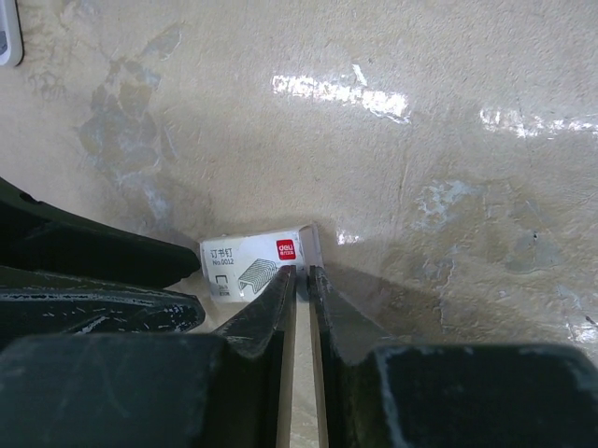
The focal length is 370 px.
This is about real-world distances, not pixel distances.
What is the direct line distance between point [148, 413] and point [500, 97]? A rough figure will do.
13 cm.
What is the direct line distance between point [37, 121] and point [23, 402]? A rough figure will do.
32 cm.
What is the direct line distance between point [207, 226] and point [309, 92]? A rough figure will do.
9 cm.
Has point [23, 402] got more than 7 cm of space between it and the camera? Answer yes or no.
No.
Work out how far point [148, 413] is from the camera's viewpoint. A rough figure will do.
3 cm.
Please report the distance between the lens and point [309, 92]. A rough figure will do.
15 cm.
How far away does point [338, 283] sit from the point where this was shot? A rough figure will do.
16 cm.
